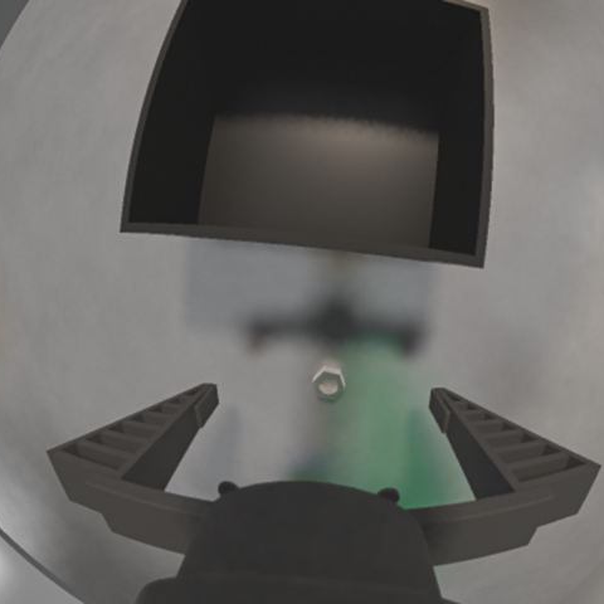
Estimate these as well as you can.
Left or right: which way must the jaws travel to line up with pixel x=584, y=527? Hmm, right.
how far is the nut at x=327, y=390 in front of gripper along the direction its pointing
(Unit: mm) The nut at x=327, y=390: 34mm.
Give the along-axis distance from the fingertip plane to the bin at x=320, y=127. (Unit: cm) Something like 4.0cm.
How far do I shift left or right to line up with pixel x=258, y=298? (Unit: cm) Looks like 3.7cm left.
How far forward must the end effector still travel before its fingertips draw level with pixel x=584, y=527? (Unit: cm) About 2.5cm along the axis.
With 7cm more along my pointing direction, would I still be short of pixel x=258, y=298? nope
